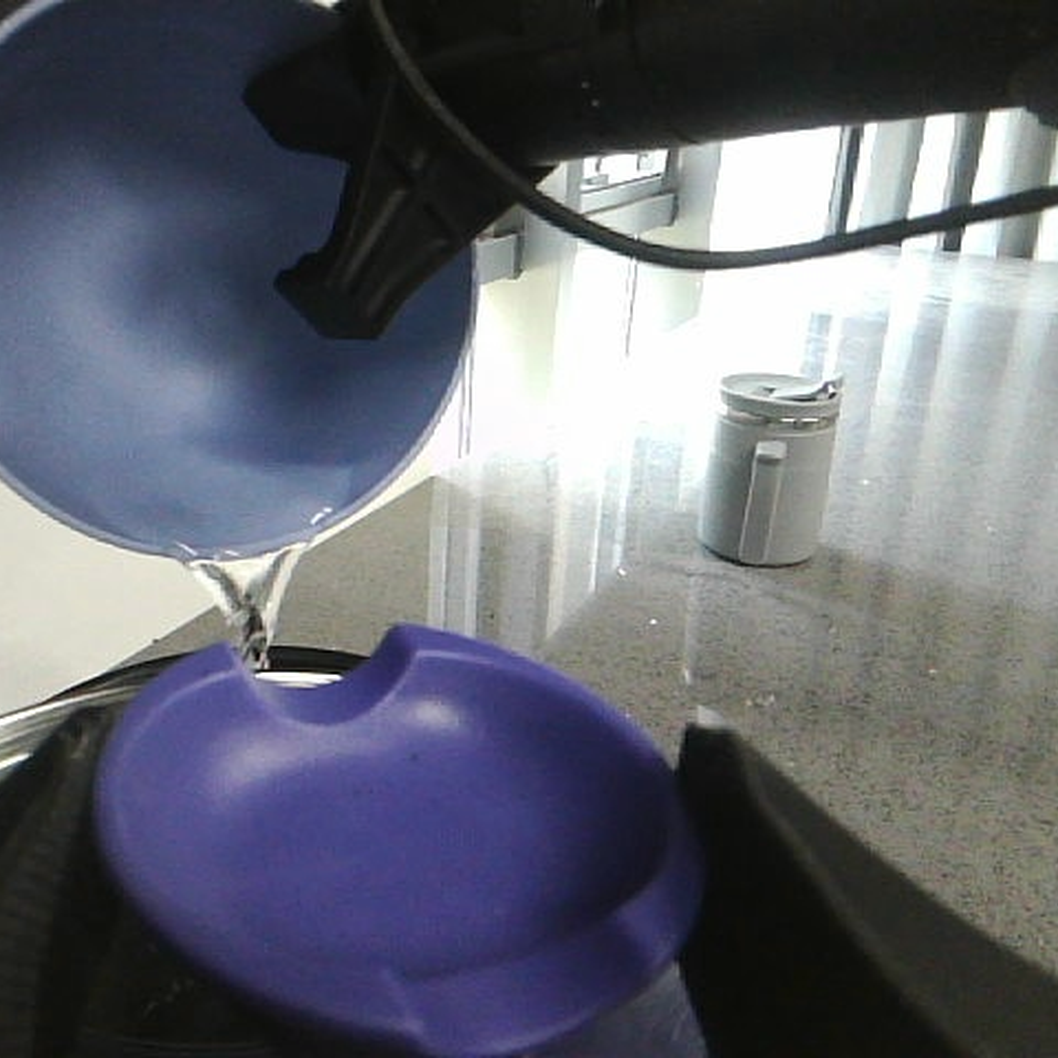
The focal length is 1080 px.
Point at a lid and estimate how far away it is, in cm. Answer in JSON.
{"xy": [384, 860], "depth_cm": 11.2}
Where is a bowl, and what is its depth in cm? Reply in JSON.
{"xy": [142, 287], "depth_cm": 30.6}
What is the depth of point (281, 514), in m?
0.30
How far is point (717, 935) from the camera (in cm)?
9.8
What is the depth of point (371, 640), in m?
0.68
